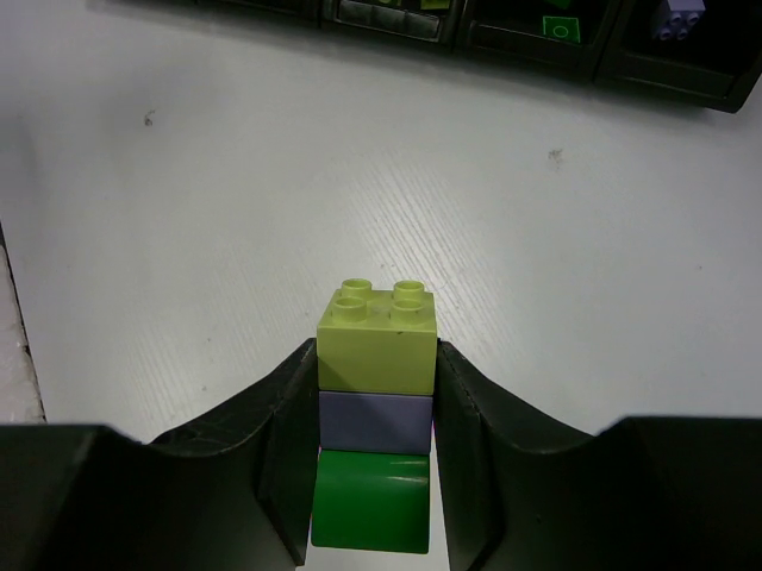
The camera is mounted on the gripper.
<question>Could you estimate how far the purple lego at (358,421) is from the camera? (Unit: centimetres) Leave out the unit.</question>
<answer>12.9</answer>
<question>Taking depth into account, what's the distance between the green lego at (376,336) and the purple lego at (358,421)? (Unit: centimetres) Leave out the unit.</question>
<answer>2.6</answer>
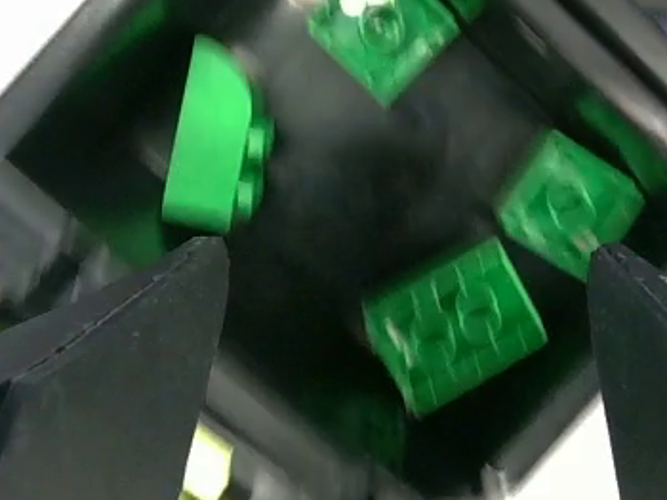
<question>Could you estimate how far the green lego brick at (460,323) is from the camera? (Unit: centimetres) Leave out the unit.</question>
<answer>22.3</answer>
